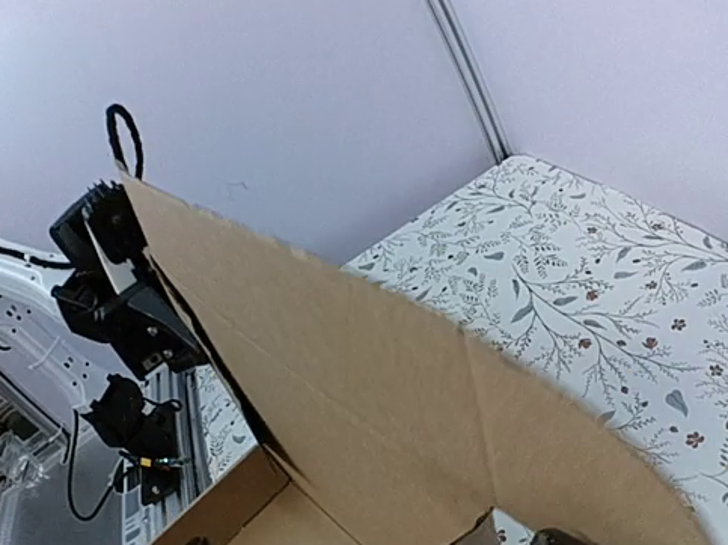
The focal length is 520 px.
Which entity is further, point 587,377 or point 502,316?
point 502,316

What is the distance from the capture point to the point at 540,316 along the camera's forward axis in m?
0.588

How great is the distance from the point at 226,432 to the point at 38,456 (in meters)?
0.515

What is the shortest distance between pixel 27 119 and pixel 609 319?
0.852 m

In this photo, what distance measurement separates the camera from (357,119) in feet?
2.782

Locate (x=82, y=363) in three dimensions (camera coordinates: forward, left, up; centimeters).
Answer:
(61.0, 37.8, -11.8)

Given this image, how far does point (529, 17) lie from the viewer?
0.631 metres

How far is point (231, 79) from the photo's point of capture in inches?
29.40

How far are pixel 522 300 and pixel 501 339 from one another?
6.6 cm

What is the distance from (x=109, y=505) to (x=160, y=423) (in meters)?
0.160

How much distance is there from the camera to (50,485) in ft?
2.612

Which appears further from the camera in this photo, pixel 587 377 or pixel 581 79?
pixel 581 79

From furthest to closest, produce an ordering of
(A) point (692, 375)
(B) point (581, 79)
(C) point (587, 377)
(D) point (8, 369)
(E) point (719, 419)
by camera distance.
(D) point (8, 369) > (B) point (581, 79) > (C) point (587, 377) > (A) point (692, 375) > (E) point (719, 419)

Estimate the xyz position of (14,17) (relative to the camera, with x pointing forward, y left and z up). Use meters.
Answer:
(0.583, 0.520, 0.390)

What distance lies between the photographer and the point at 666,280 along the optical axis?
20.85 inches

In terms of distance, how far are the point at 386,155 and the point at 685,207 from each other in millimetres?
506

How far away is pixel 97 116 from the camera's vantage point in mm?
694

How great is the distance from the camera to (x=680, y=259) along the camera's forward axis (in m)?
0.542

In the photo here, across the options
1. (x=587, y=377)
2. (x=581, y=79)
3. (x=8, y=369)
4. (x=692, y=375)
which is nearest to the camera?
(x=692, y=375)

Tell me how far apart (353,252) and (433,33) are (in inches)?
16.59

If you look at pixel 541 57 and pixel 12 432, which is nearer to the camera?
pixel 541 57

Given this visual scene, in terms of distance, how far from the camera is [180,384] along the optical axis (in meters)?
0.847

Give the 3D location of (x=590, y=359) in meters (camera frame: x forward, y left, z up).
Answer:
(0.507, -0.241, -0.090)
